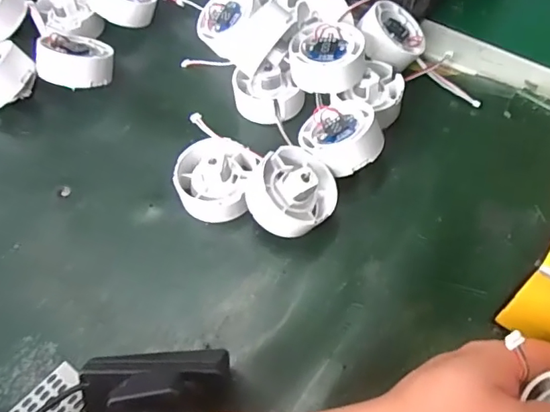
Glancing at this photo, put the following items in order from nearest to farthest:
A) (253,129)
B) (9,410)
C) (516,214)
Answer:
(9,410)
(516,214)
(253,129)

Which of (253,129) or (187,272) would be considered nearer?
(187,272)

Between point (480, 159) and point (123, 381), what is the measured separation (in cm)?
26.8

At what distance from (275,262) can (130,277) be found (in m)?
0.09

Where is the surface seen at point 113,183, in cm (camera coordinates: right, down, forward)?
(-11.7, -1.7, 38.1)

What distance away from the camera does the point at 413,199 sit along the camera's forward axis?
1.146 feet

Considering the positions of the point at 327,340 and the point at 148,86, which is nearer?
the point at 327,340

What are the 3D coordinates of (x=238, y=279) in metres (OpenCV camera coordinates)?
(-0.023, 0.046, 0.333)

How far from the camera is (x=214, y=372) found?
0.26m

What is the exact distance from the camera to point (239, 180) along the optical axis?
1.147ft

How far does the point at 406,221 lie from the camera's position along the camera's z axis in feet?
1.12

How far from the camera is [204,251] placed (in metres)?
0.35

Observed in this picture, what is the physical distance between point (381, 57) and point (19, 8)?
0.31 m

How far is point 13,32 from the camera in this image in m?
0.43

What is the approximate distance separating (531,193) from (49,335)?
31.7 centimetres

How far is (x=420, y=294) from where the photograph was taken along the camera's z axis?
1.029ft

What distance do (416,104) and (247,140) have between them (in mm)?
139

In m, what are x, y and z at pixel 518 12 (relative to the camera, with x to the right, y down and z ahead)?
(0.327, -0.260, 0.667)

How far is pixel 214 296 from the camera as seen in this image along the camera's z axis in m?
0.33

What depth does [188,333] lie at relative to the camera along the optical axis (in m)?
0.31

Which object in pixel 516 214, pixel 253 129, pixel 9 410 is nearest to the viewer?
pixel 9 410

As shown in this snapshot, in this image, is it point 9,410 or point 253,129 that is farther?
point 253,129

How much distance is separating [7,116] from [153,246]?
0.585 ft
